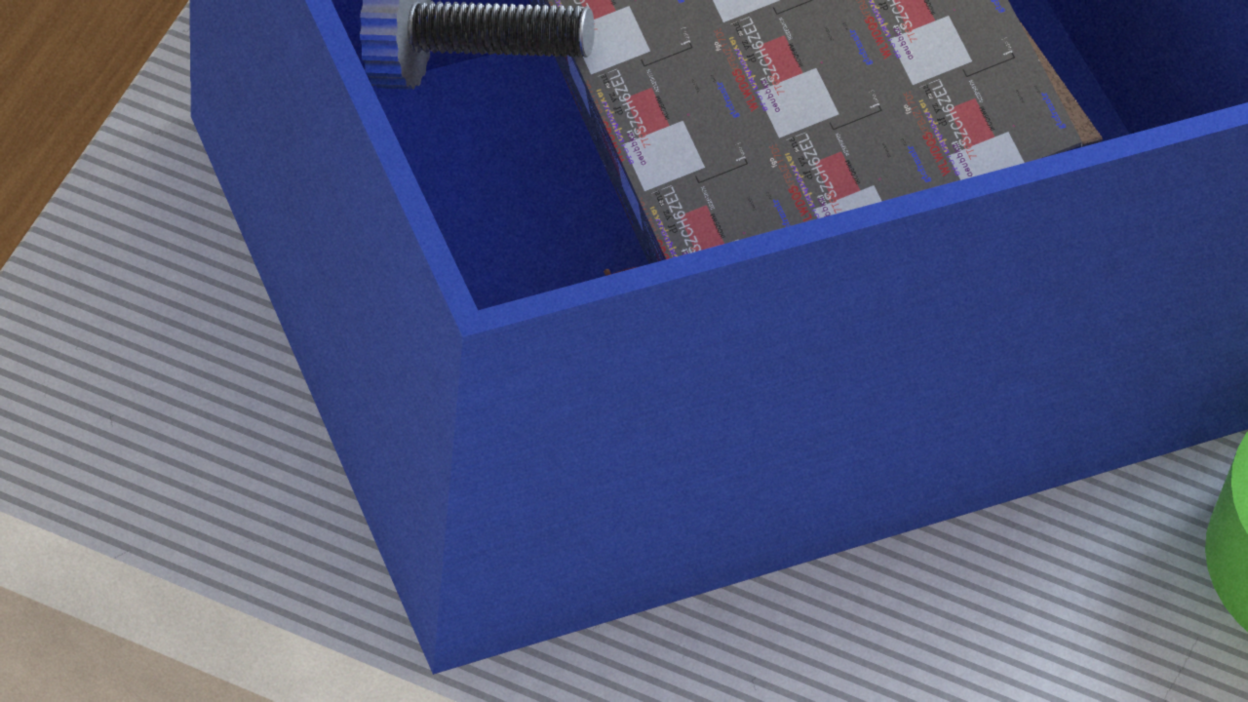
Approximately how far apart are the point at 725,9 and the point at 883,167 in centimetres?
9.1

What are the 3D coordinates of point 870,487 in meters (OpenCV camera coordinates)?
(0.097, 0.054, 1.421)

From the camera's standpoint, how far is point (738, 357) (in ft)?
4.287

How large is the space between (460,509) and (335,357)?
0.423ft

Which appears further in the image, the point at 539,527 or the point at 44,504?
the point at 44,504

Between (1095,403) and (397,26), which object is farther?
(1095,403)

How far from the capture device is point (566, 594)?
4.573ft

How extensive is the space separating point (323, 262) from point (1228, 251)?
350 millimetres

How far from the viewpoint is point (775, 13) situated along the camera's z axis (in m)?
1.368

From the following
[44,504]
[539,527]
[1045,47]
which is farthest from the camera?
[1045,47]

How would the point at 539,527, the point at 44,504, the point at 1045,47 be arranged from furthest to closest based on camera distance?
the point at 1045,47
the point at 44,504
the point at 539,527

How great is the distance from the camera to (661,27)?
1.369 metres

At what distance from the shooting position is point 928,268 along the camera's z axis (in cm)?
131.0

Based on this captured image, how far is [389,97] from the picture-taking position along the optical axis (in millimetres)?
1573

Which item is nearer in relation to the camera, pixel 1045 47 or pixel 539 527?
pixel 539 527

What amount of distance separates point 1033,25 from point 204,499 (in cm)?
45.4

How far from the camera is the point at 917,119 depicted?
52.91 inches

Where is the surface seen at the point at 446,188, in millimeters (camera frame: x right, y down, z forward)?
(-77, -70, 1545)

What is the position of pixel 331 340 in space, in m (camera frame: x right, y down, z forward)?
(-0.116, -0.004, 1.418)

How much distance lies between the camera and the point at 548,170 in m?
1.556

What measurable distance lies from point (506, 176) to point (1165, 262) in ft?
1.038

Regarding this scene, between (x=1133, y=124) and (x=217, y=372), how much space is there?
0.424 meters

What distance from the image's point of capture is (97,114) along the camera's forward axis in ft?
8.069
